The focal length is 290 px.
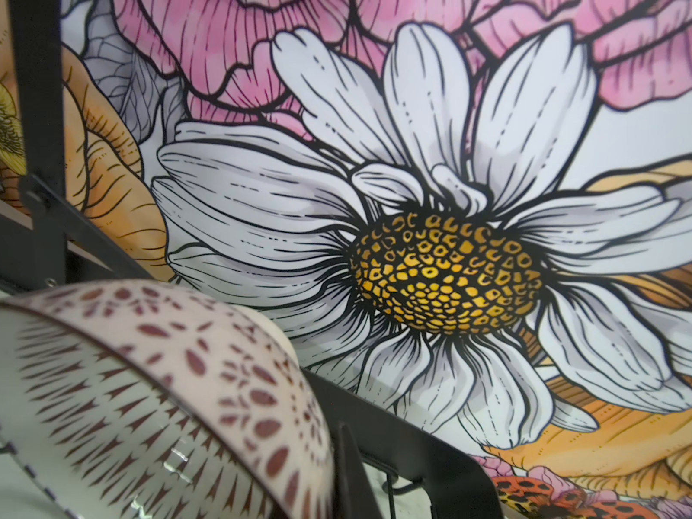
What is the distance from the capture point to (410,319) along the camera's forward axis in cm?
19.1

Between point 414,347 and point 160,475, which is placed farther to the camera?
point 414,347

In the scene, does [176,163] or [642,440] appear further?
[642,440]

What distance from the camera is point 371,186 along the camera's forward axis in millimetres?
152

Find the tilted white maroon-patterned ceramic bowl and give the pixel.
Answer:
(149, 373)

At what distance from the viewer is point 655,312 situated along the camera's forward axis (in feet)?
0.532

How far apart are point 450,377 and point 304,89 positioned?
19.3 cm

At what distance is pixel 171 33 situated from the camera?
0.431ft

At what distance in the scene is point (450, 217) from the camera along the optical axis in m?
0.154

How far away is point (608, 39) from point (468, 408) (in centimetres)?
21.0

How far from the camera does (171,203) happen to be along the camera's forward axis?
17.5 centimetres

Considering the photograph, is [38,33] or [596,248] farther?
[596,248]

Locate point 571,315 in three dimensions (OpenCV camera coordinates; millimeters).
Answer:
(124, 29, 171)

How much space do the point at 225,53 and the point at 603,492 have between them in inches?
15.58

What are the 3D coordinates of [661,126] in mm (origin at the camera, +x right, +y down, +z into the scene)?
(120, -47, 125)

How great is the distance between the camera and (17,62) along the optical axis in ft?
0.282

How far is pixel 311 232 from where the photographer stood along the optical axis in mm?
170

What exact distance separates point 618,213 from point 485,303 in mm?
68
